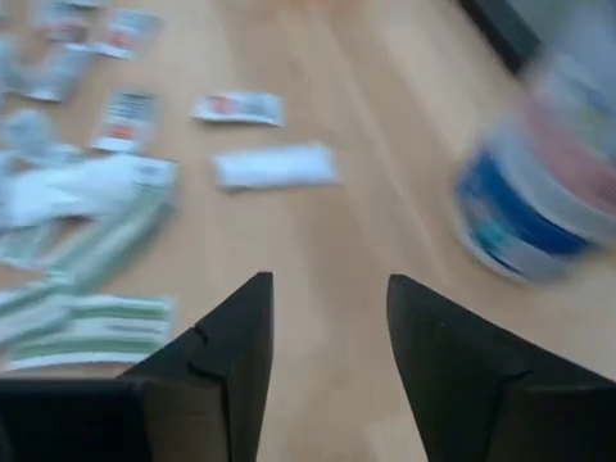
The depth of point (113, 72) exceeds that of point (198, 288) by 7.6 centimeters.
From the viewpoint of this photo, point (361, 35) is 40.3 centimeters away.
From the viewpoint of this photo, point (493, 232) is 26.2 centimeters away.
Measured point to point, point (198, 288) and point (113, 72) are 20.1 centimeters apart.
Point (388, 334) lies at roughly 25.8 centimeters from the camera.
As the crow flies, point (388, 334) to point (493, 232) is 8.9 centimeters.
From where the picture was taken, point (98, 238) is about 25.5 centimeters away.
